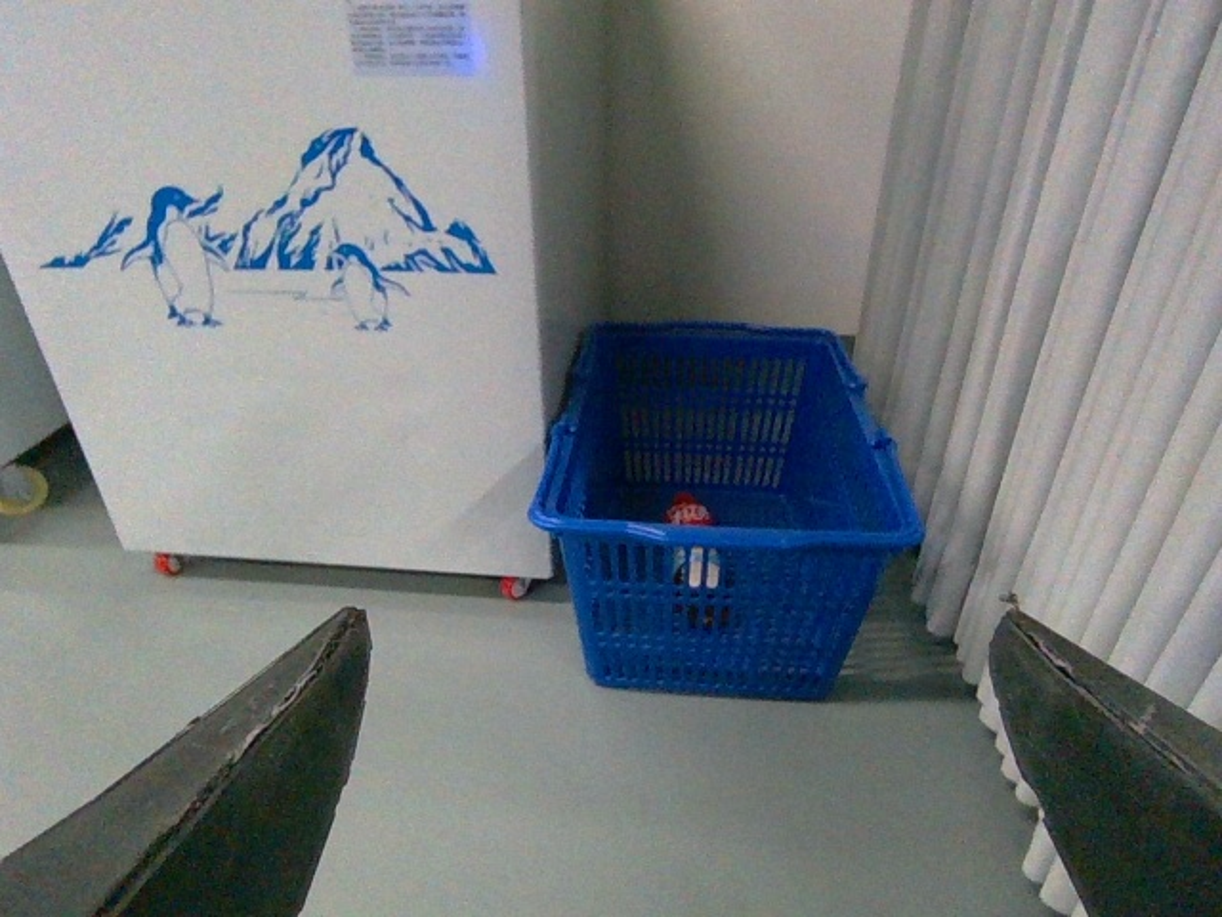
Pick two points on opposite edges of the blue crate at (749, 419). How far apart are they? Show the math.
True size: about 33.6 cm
Edges: (536, 498), (919, 521)
Apparent size = sqrt((919 - 536)^2 + (521 - 498)^2) = 384 px
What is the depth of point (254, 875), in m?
0.075
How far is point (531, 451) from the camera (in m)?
0.796
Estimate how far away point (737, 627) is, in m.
0.764
